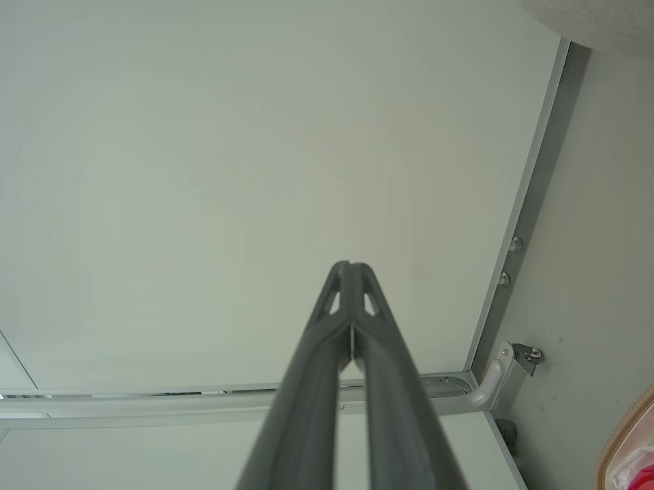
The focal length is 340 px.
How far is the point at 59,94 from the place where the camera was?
53.3cm

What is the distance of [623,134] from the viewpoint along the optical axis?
1.624ft

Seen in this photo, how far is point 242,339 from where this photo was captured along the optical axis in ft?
2.643

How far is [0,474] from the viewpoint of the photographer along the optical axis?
664 millimetres

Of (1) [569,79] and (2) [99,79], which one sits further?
(1) [569,79]

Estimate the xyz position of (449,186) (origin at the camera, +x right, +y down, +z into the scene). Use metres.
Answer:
(0.239, -0.115, 0.645)

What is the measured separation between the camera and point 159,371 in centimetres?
84.4

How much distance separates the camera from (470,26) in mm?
512

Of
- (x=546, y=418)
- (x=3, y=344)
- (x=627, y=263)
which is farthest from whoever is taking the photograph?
(x=3, y=344)

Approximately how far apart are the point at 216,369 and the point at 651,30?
93.4 cm

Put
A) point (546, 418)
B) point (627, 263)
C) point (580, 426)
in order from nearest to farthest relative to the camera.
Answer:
1. point (627, 263)
2. point (580, 426)
3. point (546, 418)

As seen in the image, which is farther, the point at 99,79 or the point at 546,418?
the point at 546,418

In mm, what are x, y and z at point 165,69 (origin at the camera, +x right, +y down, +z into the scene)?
(-253, -276, 527)

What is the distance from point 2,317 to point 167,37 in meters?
0.706

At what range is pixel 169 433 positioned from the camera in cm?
75.9

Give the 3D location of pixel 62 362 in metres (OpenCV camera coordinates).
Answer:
(-0.636, 0.283, 0.808)

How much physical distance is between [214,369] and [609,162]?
0.934m

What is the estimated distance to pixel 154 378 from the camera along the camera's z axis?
2.807ft

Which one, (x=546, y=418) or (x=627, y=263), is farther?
(x=546, y=418)

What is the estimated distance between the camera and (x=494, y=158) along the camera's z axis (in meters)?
0.619

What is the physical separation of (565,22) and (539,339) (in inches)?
25.79

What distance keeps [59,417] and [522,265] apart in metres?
1.145

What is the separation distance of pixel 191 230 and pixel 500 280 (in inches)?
28.10
